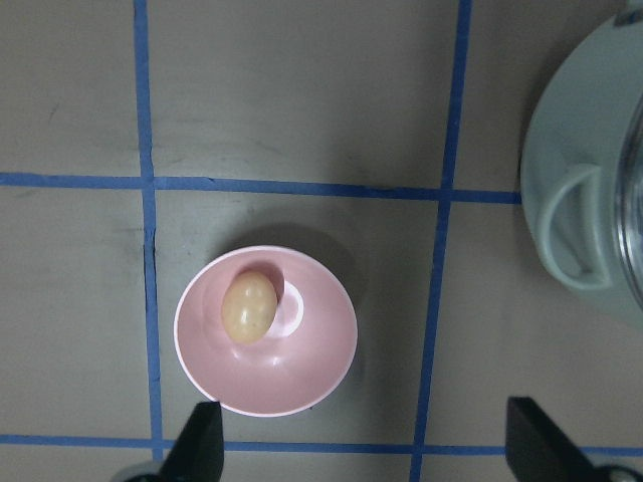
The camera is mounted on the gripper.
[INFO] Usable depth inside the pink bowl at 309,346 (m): 0.049
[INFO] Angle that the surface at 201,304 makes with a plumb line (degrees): 29
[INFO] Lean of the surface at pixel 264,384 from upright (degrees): 25
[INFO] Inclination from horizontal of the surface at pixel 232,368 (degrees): 64
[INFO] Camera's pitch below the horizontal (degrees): 77
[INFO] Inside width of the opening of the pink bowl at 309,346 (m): 0.127
